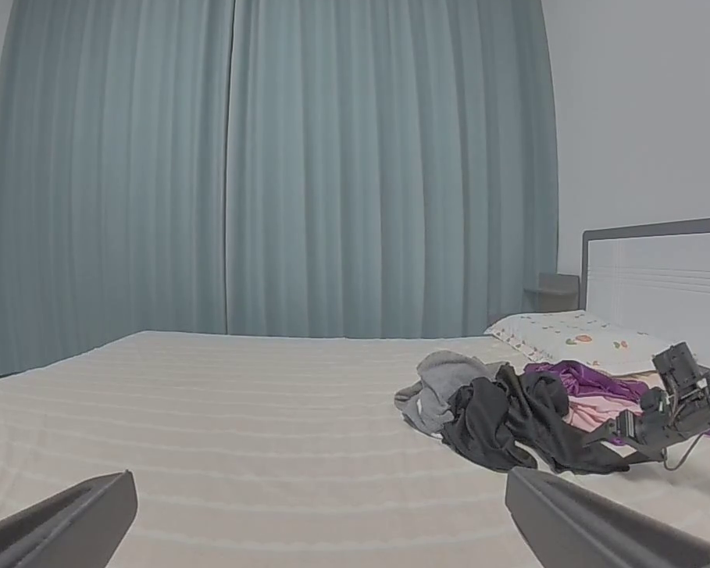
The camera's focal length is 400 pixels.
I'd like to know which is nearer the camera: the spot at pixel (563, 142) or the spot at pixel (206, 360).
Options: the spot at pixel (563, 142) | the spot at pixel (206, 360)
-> the spot at pixel (206, 360)
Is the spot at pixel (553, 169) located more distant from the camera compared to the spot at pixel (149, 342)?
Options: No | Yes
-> Yes
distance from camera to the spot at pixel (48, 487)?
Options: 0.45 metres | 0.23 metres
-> 0.45 metres
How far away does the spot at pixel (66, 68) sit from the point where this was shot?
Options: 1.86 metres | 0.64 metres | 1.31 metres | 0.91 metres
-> 1.86 metres
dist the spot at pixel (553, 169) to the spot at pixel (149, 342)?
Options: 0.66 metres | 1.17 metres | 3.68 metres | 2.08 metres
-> 2.08 metres
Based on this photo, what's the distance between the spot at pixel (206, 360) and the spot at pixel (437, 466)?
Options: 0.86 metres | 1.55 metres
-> 0.86 metres
